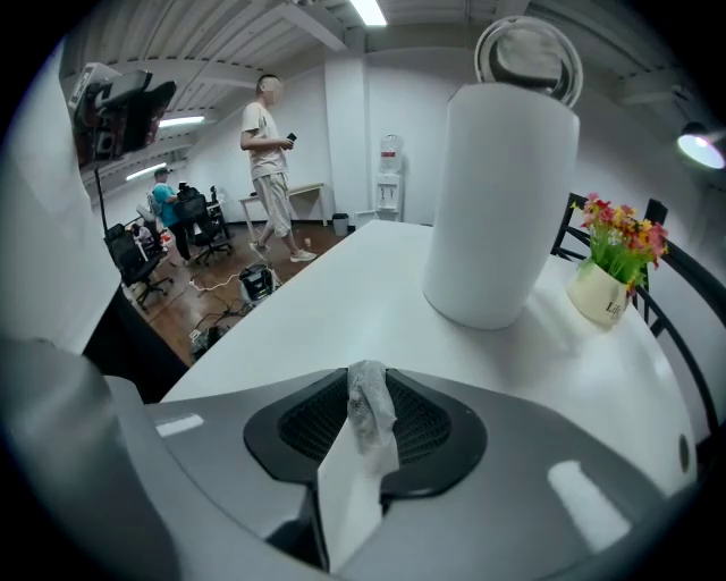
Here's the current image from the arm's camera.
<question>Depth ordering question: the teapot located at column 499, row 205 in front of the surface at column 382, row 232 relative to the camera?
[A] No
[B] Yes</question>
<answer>B</answer>
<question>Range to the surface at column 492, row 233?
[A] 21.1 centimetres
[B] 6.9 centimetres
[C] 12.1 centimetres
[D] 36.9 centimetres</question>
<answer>C</answer>
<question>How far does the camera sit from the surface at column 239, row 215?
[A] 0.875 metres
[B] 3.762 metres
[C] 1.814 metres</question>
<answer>B</answer>
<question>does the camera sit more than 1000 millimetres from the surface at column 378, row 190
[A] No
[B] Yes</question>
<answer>B</answer>
